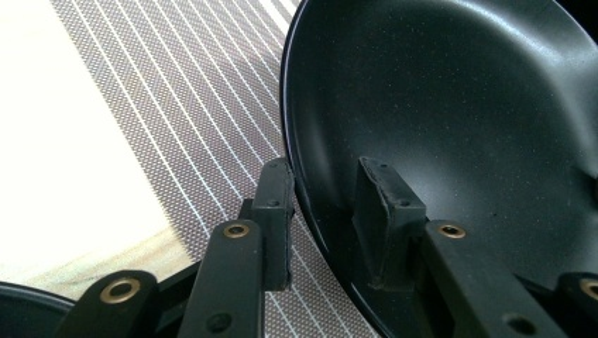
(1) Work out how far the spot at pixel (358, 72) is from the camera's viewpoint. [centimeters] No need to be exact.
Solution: 16 cm.
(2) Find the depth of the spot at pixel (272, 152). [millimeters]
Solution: 203 mm.
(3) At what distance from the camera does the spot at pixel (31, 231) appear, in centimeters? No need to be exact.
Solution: 13 cm.
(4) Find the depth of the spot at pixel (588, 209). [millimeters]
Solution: 166 mm.
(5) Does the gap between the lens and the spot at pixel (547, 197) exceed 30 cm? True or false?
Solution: False.
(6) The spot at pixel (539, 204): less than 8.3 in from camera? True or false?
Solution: True.
